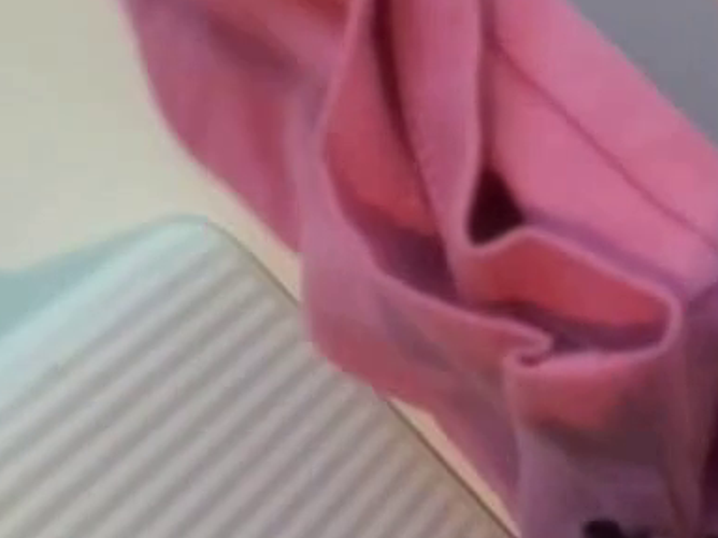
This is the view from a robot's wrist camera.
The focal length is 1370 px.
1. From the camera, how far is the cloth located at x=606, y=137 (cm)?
15.3 centimeters
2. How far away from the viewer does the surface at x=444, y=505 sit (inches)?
11.6 inches
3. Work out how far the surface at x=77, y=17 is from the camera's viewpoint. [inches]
11.5 inches
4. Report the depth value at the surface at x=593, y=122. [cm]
15.4 centimeters
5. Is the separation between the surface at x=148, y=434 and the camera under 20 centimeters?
no
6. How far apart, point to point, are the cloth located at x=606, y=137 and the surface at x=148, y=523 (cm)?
13.6 centimeters
